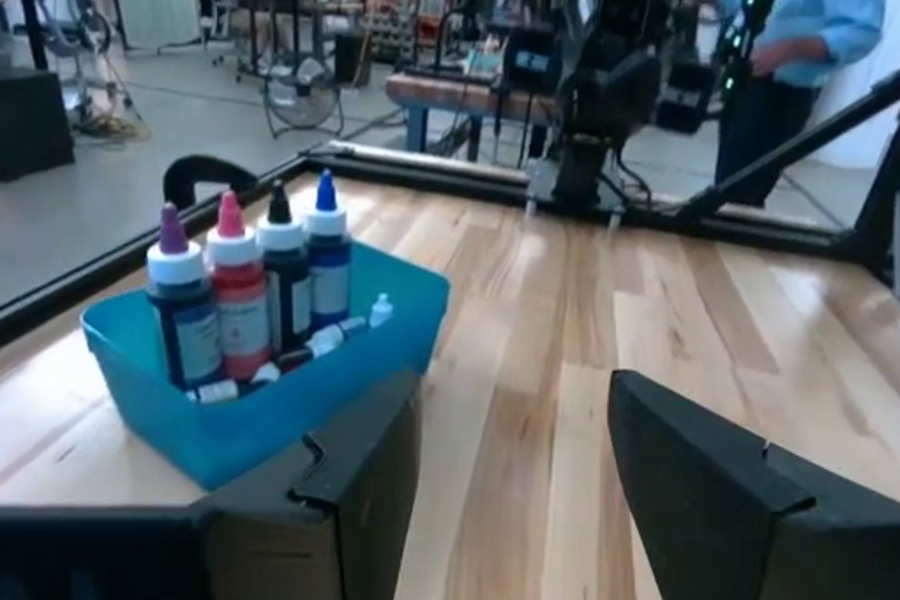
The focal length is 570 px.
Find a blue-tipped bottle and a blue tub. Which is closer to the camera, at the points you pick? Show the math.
Blue-tipped bottle: at (327, 237), depth ~ 39.2 cm
Blue tub: at (221, 436), depth ~ 26.0 cm
Depths: 26.0 < 39.2
Answer: blue tub
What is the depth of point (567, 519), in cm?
30.7
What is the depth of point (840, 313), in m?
0.596
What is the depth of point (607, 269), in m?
0.625
